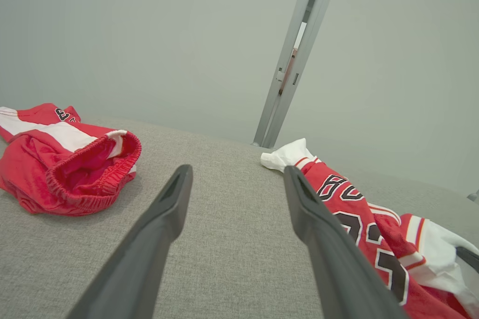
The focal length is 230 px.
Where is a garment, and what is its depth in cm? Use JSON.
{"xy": [66, 164], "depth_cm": 21.5}
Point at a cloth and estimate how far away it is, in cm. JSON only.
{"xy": [406, 245], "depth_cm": 22.1}
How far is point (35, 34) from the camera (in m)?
0.644
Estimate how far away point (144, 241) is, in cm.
6.8
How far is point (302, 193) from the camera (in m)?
0.088
